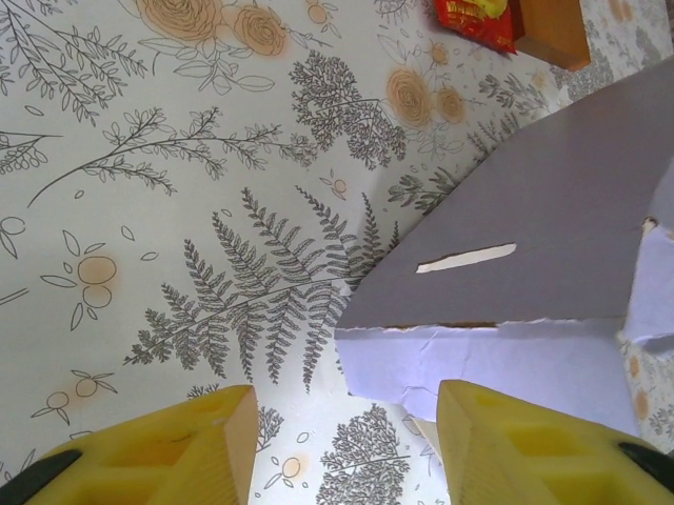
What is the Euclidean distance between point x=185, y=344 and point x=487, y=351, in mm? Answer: Looks like 119 mm.
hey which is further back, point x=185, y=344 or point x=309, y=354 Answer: It would be point x=309, y=354.
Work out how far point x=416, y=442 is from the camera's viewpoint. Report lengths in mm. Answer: Its depth is about 235 mm.
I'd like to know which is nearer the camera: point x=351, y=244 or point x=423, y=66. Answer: Point x=351, y=244 is in front.
